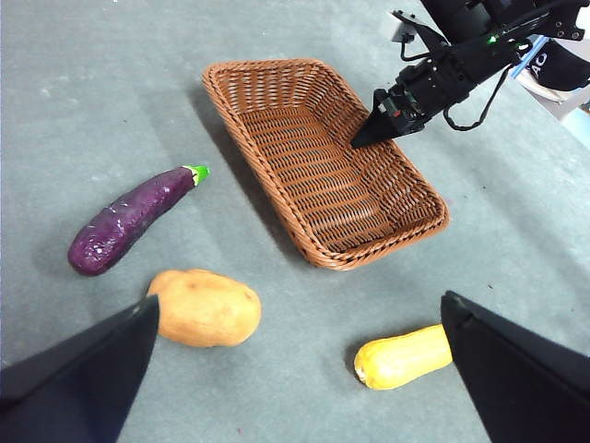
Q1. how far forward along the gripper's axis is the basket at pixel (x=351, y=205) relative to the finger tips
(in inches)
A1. Close to 14.5 in.

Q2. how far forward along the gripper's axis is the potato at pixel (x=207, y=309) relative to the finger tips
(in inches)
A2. Close to 6.4 in.

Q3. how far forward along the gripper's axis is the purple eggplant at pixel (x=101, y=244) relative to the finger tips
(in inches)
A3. Close to 8.0 in.

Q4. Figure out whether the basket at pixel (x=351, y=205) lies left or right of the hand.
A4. Looks like right.

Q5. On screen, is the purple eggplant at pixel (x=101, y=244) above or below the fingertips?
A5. The purple eggplant at pixel (x=101, y=244) appears above the fingertips in the image.

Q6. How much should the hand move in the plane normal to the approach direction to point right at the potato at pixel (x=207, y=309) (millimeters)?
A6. The in-plane displacement from the gripper axis to the potato at pixel (x=207, y=309) amounts to 72 mm left and 103 mm down.

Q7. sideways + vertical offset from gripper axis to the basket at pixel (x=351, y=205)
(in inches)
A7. To line the gripper up with the basket at pixel (x=351, y=205) in its own frame, it should move 2.4 in right and 3.4 in down.

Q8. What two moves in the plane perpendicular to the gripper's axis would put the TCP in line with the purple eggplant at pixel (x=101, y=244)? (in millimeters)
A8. To center the purple eggplant at pixel (x=101, y=244) on the tool axis, the gripper moves 164 mm left and 66 mm down.

